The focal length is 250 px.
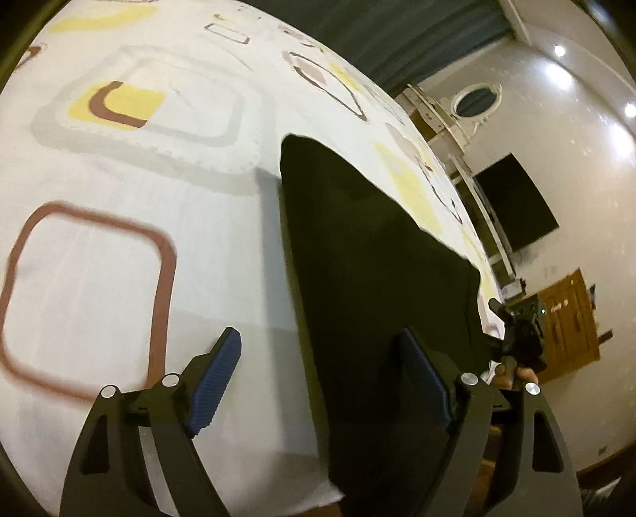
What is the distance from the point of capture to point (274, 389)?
0.122 m

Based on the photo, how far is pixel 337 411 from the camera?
11.7 cm

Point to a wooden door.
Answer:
[569,314]

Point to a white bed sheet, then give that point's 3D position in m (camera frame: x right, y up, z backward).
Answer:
[139, 278], at (-0.092, -0.007, -0.099)

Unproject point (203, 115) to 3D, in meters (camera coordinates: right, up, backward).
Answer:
(-0.108, 0.137, -0.175)

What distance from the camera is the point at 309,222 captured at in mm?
161

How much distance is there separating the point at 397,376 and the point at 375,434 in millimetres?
37

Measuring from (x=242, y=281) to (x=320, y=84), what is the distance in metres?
0.526

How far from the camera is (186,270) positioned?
0.119 meters

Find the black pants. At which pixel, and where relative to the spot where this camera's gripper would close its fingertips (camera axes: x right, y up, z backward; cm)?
[358, 259], offset (2.5, 3.9, -2.9)

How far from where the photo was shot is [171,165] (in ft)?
0.447

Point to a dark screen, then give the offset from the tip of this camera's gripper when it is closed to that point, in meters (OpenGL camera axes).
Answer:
[513,203], offset (1.668, 0.566, -1.435)

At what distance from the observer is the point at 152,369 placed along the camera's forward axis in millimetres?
86

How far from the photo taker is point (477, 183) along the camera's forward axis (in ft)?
6.145

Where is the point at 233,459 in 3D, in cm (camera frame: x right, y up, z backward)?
(-4.4, -9.8, -8.8)

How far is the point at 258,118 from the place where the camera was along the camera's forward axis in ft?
0.743

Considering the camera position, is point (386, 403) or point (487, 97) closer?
point (386, 403)

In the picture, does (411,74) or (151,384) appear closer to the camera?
(151,384)

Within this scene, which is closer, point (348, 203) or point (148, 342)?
point (148, 342)

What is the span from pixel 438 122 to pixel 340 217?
2.680 metres

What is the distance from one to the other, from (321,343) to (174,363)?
0.080m
